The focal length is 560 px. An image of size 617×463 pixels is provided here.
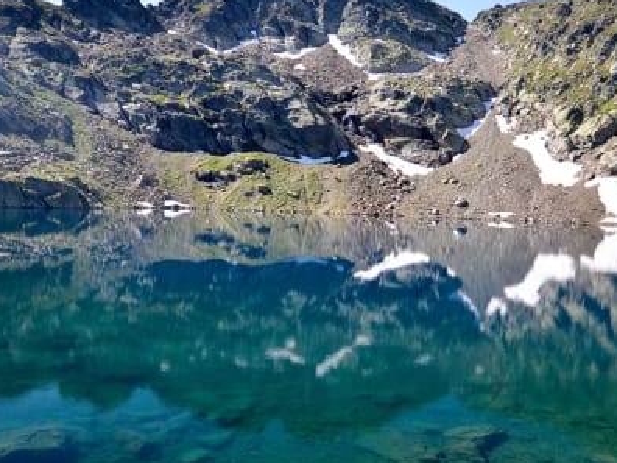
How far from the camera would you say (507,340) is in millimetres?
37741

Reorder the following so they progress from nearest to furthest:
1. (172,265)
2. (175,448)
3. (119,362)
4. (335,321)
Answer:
1. (175,448)
2. (119,362)
3. (335,321)
4. (172,265)

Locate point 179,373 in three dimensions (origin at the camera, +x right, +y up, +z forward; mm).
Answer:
(-6626, -7304, 28344)

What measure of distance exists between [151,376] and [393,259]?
176ft

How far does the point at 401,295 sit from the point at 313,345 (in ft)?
66.0

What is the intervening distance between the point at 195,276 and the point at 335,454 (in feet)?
139

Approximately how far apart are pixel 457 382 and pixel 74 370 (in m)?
19.6

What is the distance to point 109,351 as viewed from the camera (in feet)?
103

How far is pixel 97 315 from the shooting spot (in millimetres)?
40338

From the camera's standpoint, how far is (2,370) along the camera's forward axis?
88.4ft

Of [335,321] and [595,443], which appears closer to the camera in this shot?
[595,443]

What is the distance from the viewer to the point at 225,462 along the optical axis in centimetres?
1862

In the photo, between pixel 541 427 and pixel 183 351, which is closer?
pixel 541 427

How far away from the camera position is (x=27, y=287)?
1895 inches

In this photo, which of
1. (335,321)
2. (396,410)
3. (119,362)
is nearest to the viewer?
(396,410)

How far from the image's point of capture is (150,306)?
44.4 meters

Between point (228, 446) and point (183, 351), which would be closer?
point (228, 446)

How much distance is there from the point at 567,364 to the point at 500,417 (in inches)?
425

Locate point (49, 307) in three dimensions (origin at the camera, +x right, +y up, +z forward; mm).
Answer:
(-19843, -5857, 41676)

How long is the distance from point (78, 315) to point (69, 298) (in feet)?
20.8

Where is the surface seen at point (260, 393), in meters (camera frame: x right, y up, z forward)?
(-2.24, -7.58, 25.93)

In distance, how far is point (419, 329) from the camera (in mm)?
40885

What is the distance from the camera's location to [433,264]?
239 feet
